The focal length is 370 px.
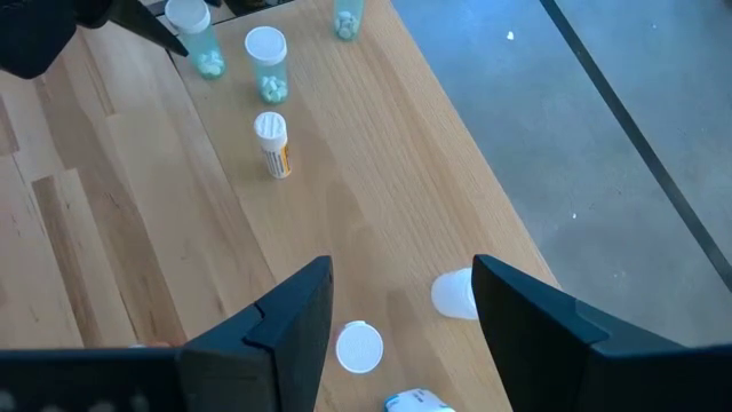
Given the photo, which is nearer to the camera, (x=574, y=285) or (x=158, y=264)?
(x=158, y=264)

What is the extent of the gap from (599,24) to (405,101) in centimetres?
188.5

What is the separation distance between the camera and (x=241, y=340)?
60 millimetres

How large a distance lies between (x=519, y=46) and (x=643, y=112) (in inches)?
24.68

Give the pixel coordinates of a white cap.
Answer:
(360,346)

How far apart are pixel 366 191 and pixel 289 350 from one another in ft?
0.753

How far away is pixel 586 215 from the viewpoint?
145.5 centimetres

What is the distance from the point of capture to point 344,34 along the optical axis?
31.8 cm

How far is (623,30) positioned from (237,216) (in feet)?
6.712

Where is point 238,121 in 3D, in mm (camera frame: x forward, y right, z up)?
(289, -105, 67)

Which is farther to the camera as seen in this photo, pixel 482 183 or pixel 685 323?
pixel 685 323

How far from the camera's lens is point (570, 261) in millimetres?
1395

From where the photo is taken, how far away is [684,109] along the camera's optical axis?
1.673m

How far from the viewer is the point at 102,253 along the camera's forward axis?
0.383 metres

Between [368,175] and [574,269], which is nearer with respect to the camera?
[368,175]

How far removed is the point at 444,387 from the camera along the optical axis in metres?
0.265

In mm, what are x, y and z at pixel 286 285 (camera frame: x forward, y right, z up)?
(83, -20, -18)

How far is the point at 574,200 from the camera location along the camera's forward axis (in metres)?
1.461
